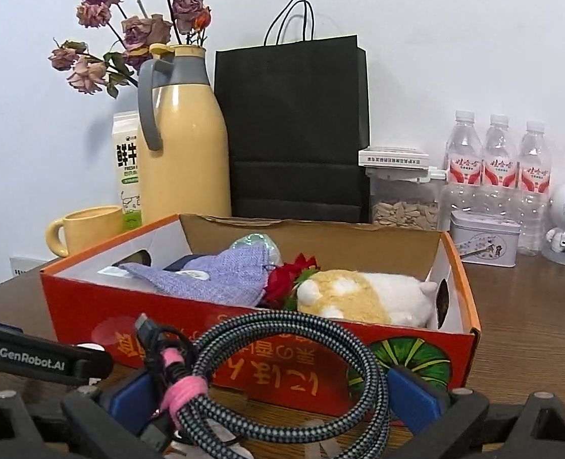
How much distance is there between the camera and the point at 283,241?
43.7 centimetres

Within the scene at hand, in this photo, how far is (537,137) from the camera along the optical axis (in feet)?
1.66

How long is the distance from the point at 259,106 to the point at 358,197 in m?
0.22

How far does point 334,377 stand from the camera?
0.20 m

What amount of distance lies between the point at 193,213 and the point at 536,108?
60.0 cm

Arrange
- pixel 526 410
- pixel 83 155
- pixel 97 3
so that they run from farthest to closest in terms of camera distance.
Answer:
pixel 83 155
pixel 97 3
pixel 526 410

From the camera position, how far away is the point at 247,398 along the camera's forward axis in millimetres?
227

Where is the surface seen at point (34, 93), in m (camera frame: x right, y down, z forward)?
(-0.740, -0.441, 0.907)

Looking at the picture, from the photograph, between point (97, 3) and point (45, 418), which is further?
point (97, 3)

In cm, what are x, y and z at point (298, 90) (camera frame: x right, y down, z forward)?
(2.5, -21.9, 56.1)

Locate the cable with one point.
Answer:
(301,370)

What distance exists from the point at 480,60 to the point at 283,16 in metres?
0.36

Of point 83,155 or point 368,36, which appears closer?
point 368,36

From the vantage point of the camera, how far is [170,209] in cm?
50.6

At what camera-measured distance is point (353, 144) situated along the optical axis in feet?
1.77

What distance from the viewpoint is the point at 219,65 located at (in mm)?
601

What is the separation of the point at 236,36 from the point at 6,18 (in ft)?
3.19

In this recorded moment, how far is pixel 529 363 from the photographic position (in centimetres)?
24.7
